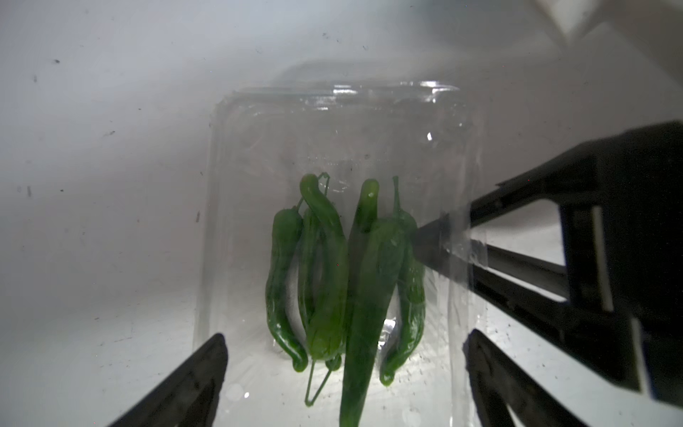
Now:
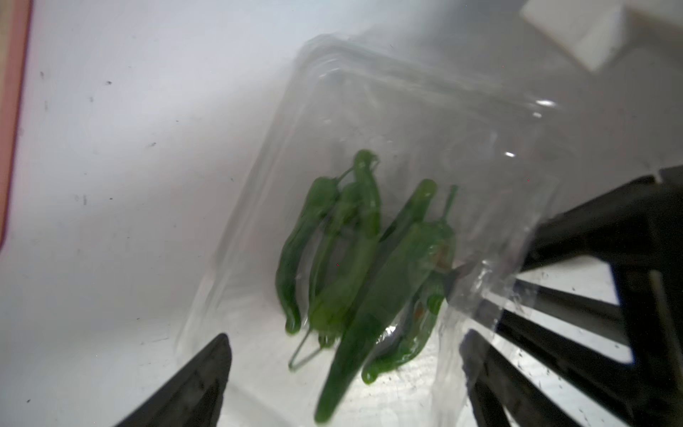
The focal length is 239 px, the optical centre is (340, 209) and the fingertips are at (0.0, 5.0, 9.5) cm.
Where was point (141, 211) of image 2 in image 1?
[98, 205]
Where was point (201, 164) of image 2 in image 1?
[166, 156]
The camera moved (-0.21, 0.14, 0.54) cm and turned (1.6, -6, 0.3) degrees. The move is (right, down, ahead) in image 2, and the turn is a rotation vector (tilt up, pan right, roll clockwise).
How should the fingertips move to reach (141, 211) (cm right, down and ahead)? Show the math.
Same point in image 1: (98, 205)
Lens distortion: small
Corrected for the turn = (98, 205) rotated by (-1.6, 6, -0.3) degrees = (144, 213)
Parallax in x = 144 - 141 = 3 px, too small to triangulate
Depth: about 20.9 cm
Right of the camera = (x - centre x) * depth / focal length = (141 - 340) * 20.9 / 239 = -17.4 cm
Down from the camera = (y - centre y) * depth / focal length = (211 - 209) * 20.9 / 239 = 0.2 cm
Offset = (right, down, depth) - fingertips = (-17.4, 0.2, 20.9) - (0.0, 5.0, 9.5) = (-17.4, -4.8, 11.4) cm
If I closed now, would that point be between the fingertips? no
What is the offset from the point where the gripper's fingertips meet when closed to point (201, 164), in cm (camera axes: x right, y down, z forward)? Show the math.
Same point in image 1: (166, 156)
Lens distortion: small
Corrected for the turn = (166, 156) rotated by (-1.6, 6, -0.3) degrees = (202, 167)
Parallax in y = 167 - 164 = 3 px, too small to triangulate
Depth: about 19.9 cm
Right of the camera: about -11.6 cm
Down from the camera: about -3.5 cm
Offset = (right, down, depth) - fingertips = (-11.6, -3.5, 19.9) - (0.0, 5.0, 9.5) = (-11.6, -8.5, 10.4) cm
If I closed now, would that point be between the fingertips? no
